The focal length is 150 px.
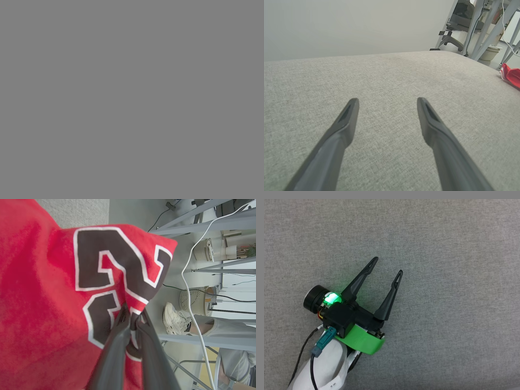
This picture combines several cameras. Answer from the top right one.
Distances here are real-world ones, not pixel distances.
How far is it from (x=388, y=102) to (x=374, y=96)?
18 millimetres

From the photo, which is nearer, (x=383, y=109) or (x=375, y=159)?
(x=375, y=159)

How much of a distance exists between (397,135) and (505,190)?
4.02 inches

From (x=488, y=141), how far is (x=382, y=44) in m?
0.475

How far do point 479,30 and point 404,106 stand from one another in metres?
1.470

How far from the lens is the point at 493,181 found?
0.425ft

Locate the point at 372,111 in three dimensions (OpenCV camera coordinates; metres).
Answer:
(-0.021, 0.017, 0.154)

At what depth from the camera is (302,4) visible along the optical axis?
13.29 inches

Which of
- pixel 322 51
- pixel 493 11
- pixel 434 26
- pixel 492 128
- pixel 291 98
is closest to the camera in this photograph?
pixel 291 98

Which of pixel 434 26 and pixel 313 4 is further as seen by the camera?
pixel 434 26

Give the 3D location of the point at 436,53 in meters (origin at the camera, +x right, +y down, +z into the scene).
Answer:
(0.134, -0.130, 0.455)

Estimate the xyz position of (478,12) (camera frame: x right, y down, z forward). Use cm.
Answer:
(67.1, -64.5, 114.2)

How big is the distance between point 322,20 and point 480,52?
108.3 centimetres

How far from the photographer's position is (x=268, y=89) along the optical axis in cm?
14.1

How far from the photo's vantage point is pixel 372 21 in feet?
1.545

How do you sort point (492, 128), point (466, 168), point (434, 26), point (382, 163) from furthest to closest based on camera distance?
1. point (434, 26)
2. point (492, 128)
3. point (382, 163)
4. point (466, 168)

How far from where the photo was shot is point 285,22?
0.340m

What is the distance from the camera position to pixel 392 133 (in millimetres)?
138

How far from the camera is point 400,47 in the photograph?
614mm

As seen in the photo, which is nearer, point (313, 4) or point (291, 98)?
point (291, 98)

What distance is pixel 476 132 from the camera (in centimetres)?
17.6

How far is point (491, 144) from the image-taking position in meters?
0.166

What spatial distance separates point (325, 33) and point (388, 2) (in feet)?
0.735
